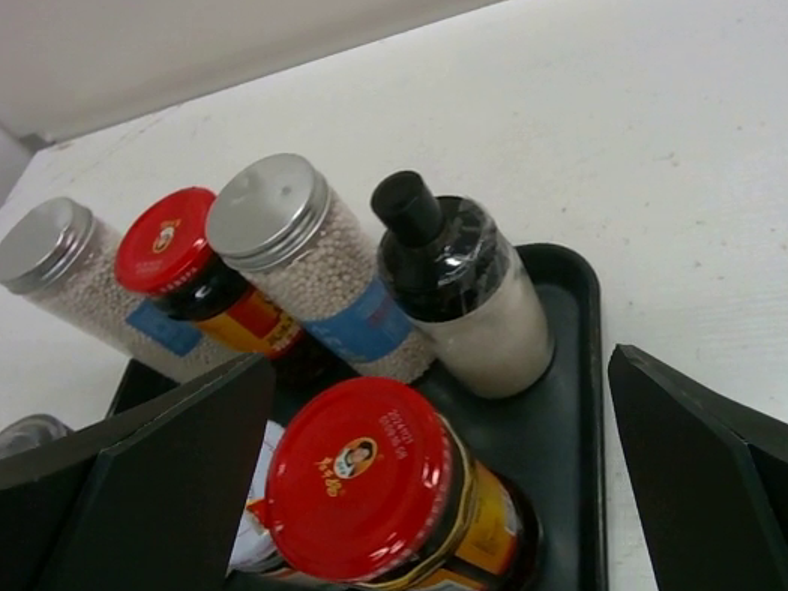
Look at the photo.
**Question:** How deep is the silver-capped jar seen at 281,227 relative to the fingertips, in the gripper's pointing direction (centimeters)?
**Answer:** 9.8 centimetres from the fingertips.

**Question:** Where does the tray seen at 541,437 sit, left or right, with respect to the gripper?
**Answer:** That's right.

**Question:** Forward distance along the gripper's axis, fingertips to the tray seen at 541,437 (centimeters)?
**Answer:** That'd be 5.9 centimetres.

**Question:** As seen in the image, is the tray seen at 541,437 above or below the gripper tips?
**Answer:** The tray seen at 541,437 appears below the gripper tips in the image.

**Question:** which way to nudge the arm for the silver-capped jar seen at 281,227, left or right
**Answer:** Pretty sure it's left.

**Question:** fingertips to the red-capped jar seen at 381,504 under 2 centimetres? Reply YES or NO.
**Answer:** NO

